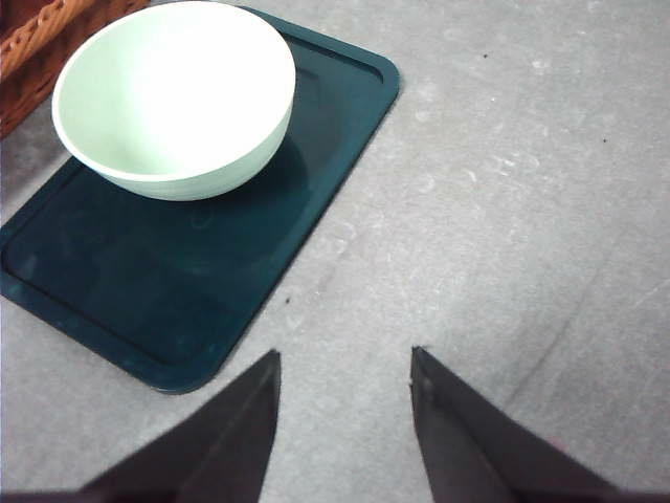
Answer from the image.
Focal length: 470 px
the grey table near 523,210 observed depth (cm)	29.9
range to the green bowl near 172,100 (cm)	31.4
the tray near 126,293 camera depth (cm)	27.0
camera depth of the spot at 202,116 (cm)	31.8
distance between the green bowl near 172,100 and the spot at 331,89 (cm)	10.9
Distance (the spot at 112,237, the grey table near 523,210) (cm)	25.3
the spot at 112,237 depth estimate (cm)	28.6
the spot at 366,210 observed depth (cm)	29.9
